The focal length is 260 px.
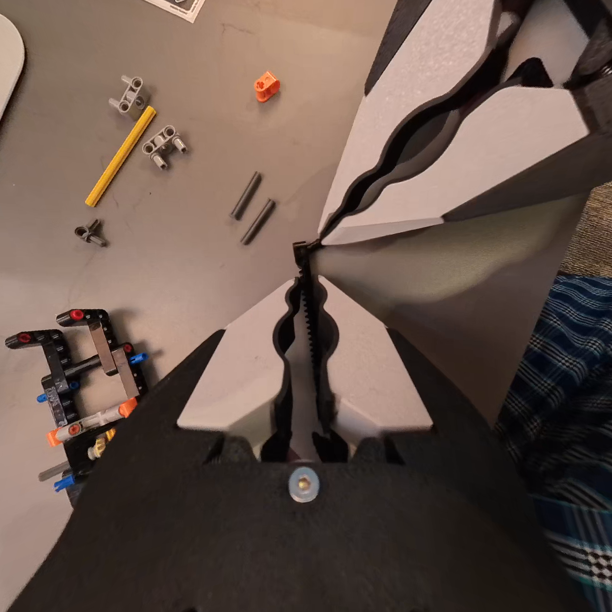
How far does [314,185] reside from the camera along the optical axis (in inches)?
6.15

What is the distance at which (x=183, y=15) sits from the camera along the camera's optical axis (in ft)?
0.53

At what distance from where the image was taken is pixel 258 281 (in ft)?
0.51

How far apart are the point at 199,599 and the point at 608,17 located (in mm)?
144

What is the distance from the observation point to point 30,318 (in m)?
0.16

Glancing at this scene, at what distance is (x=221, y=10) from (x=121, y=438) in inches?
9.42

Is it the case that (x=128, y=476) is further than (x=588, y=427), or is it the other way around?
(x=588, y=427)

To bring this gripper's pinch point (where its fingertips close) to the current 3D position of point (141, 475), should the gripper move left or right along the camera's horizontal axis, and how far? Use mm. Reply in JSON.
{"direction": "left", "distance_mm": 35}

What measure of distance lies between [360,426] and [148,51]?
243mm

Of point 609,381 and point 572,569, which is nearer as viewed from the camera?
point 572,569

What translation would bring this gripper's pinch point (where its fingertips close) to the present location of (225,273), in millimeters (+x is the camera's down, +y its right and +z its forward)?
(-5, -50, 6)

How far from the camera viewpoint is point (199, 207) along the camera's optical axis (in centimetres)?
15.9

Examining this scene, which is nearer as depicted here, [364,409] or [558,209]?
[364,409]

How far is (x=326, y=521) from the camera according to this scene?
0.04 m

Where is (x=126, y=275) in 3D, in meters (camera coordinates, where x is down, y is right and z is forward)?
(-0.019, -0.112, 0.160)

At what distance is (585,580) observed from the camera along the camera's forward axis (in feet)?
0.26

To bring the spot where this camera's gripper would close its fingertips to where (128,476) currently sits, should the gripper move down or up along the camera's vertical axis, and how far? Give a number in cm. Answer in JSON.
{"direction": "down", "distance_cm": 5.1}

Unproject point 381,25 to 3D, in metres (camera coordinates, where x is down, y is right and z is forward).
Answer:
(-0.171, 0.046, 0.157)

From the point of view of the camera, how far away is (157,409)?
6.7cm

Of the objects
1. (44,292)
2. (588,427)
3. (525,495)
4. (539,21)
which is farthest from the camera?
(44,292)

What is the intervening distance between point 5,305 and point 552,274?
13.11 inches

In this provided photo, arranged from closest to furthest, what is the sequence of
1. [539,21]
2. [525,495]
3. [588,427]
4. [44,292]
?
[525,495]
[539,21]
[588,427]
[44,292]

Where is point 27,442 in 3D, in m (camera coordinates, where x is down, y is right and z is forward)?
(0.085, -0.172, 0.159)

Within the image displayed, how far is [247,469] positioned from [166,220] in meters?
0.16

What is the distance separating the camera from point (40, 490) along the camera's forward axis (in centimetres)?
15.8

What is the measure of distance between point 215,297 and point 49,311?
0.11 m

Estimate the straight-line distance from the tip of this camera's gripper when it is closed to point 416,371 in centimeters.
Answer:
8.8
